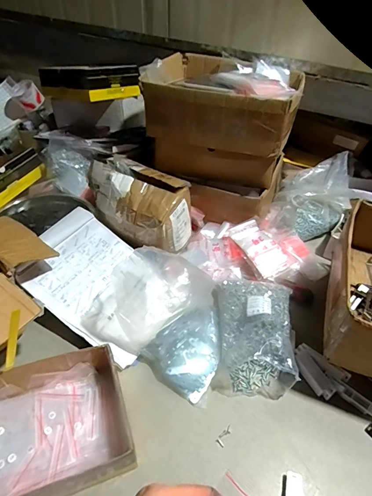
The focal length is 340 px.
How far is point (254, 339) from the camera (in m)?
0.595
